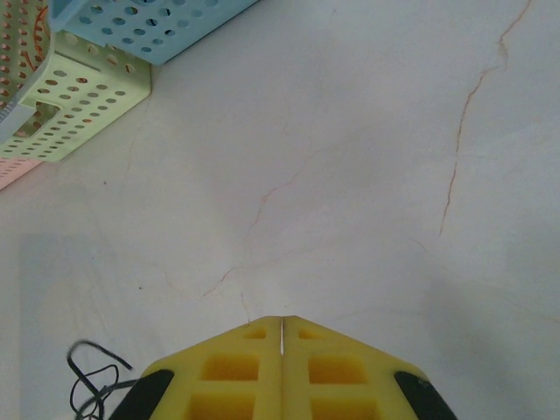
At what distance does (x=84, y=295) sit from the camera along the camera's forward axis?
335 millimetres

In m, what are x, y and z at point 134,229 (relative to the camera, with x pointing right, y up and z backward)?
(-0.124, -0.017, -0.294)

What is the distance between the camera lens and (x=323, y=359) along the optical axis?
0.233 ft

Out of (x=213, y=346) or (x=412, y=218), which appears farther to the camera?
(x=412, y=218)

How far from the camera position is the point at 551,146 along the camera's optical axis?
0.429ft

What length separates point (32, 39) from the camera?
0.415 m

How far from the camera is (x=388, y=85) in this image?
173 mm

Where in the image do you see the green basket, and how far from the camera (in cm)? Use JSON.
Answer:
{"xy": [87, 105], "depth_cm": 29.5}

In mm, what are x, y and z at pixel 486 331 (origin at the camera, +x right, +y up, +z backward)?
(84, -49, -137)

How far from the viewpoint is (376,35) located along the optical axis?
0.588ft

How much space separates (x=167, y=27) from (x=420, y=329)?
248 millimetres

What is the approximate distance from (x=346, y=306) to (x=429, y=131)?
9.4 centimetres

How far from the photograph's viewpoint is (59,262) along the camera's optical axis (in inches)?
14.77

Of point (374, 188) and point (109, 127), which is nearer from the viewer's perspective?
point (374, 188)

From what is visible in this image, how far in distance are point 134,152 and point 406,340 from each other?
26.6 cm

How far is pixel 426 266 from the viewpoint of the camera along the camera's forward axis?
15.3 cm

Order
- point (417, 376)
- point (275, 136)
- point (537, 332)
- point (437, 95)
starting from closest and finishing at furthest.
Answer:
point (417, 376), point (537, 332), point (437, 95), point (275, 136)

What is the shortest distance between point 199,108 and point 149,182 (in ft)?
0.255
